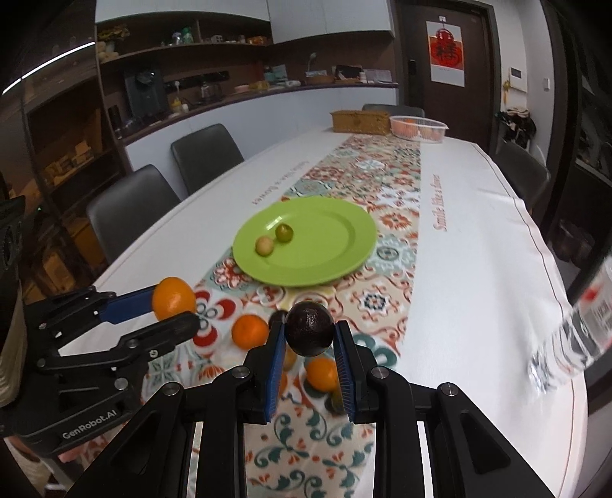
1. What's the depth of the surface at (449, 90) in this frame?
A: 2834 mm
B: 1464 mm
B
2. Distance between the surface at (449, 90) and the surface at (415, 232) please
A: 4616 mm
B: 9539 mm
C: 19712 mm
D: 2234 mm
D
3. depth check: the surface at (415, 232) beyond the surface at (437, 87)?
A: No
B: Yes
A
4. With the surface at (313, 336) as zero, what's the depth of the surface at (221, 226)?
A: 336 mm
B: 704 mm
A
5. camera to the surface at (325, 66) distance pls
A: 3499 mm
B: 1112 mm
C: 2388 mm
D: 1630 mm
D
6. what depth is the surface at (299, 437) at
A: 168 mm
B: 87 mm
A
